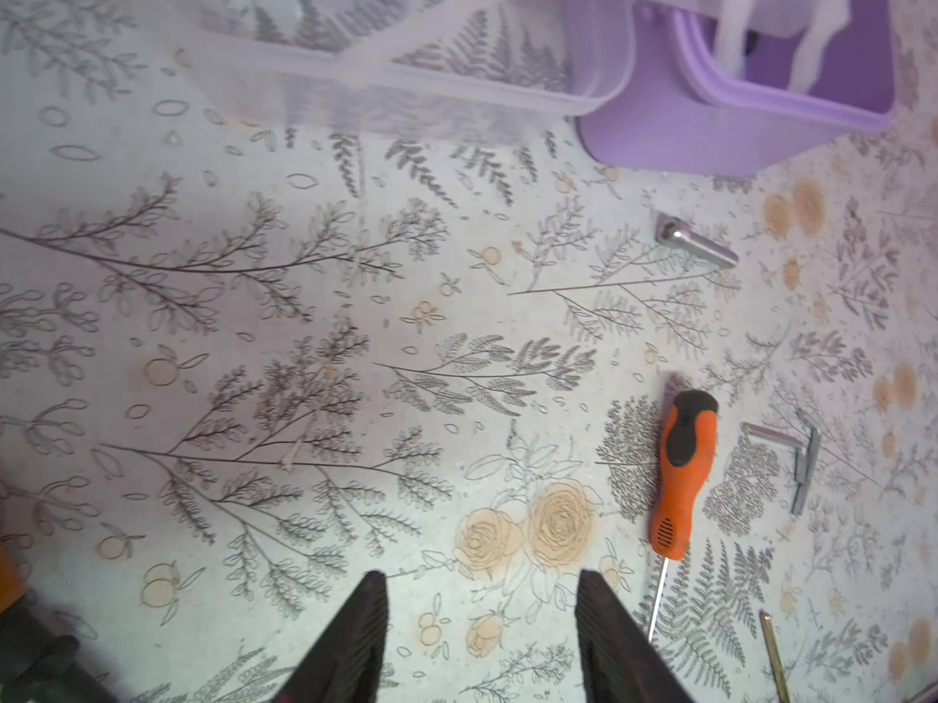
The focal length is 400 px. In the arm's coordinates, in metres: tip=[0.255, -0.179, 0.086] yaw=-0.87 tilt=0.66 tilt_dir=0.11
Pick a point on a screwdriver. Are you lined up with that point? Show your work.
Screwdriver: at (680, 467)
Where the gripper would land if it went straight down: (403, 507)
Offset right in the picture ≈ 0.141 m
Offset up in the picture ≈ 0.008 m
Picture right, in the arm's axes = (cos(yaw), sin(yaw)) = (cos(-0.87), sin(-0.87)) = (0.645, -0.764)
Picture up, in the arm's axes = (-sin(yaw), cos(yaw)) = (0.764, 0.645)
Move = offset right × picture right + offset up × picture up = 0.141 × (0.645, -0.764) + 0.008 × (0.764, 0.645) = (0.097, -0.103) m
New position = tip + move = (0.255, -0.179) + (0.097, -0.103) = (0.352, -0.282) m
Distance to move = √(0.097² + (-0.103)²) = 0.141 m
Lined up (within 0.02 m)? 0.141 ≥ 0.02, so no
